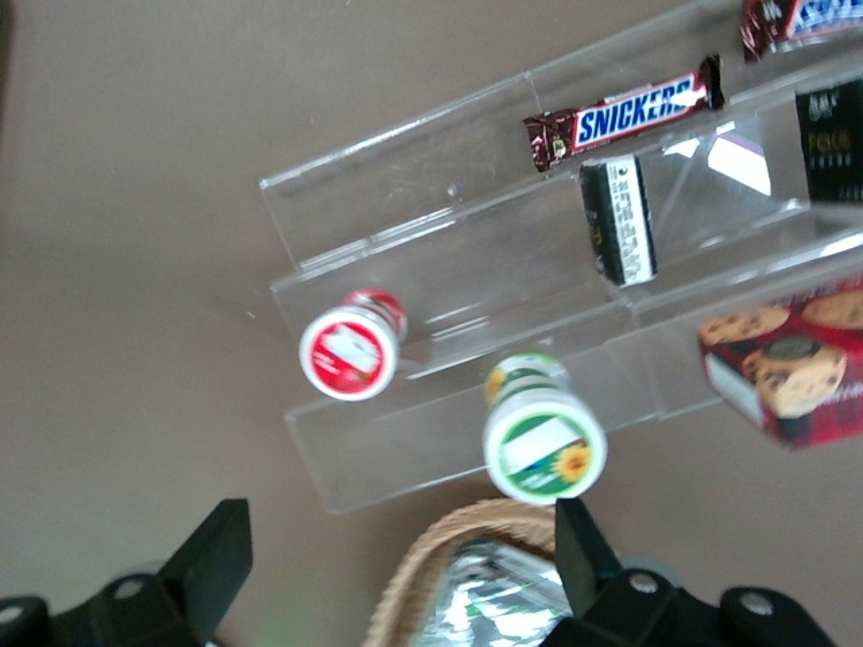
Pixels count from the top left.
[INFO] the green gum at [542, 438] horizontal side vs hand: right
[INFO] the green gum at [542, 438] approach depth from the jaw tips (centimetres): 8.8
